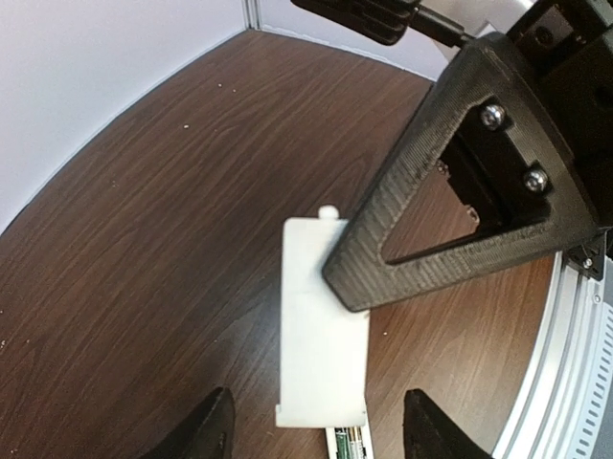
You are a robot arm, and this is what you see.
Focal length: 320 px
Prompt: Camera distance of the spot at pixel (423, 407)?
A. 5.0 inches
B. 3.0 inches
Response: B.

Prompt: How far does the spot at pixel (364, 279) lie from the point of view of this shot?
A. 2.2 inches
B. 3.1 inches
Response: B.

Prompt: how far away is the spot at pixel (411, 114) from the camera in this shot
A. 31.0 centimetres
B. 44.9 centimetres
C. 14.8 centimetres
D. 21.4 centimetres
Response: B.

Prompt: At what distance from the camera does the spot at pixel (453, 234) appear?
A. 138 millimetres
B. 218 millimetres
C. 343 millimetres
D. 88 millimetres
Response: C.

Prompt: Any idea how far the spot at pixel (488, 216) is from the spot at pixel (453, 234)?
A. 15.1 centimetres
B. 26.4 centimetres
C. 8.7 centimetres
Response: B.

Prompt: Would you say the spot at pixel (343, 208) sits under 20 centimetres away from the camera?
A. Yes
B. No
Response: B.

